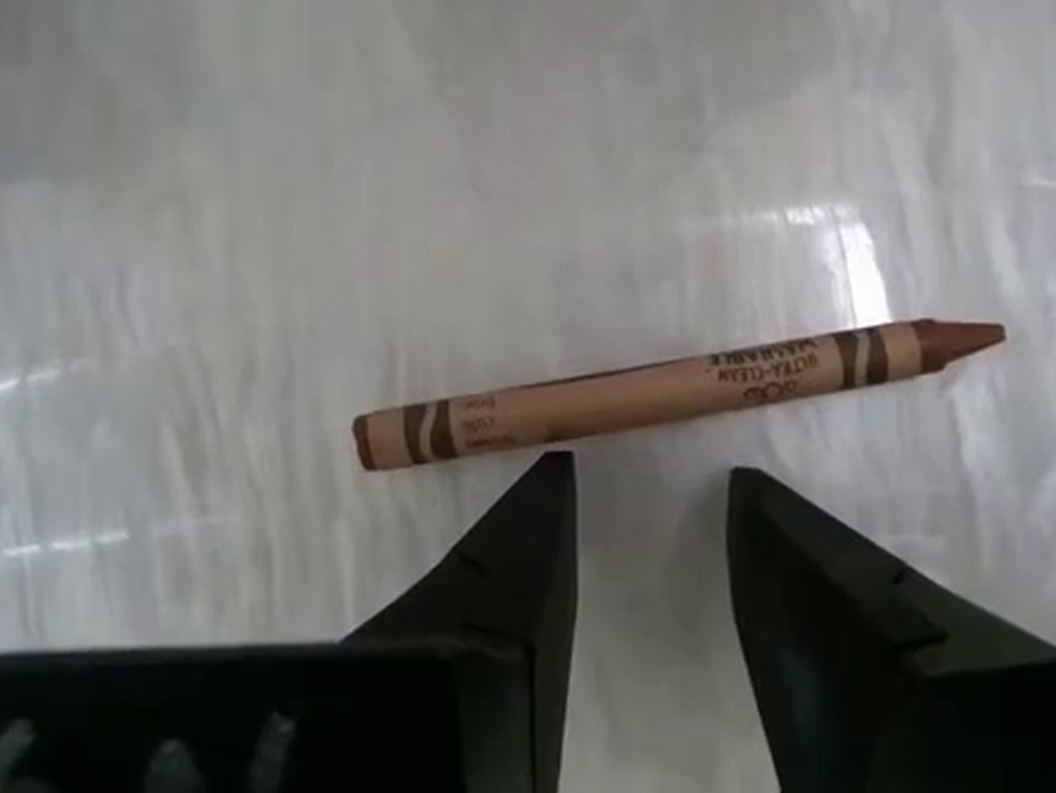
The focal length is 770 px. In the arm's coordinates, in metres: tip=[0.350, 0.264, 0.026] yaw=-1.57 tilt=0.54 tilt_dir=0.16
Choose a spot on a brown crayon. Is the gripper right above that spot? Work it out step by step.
Brown crayon: pixel (677, 390)
Spot straight below the gripper: (667, 502)
Error right in the image ≈ 0.002 m
Error up in the image ≈ 0.015 m
Image right, in the arm's axes = (cos(yaw), sin(yaw)) = (cos(-1.57), sin(-1.57)) = (0.001, -1.000)
Image up, in the arm's axes = (-sin(yaw), cos(yaw)) = (1.000, 0.001)
Move = error right × image right + error up × image up = 0.002 × (0.001, -1.000) + 0.015 × (1.000, 0.001) = (0.015, -0.002) m
Goal = tip + move = (0.350, 0.264) + (0.015, -0.002) = (0.365, 0.262) m
Length of the move = √(0.015² + (-0.002)²) = 0.015 m
Lined up (within 0.02 m)? 0.015 < 0.02, so yes
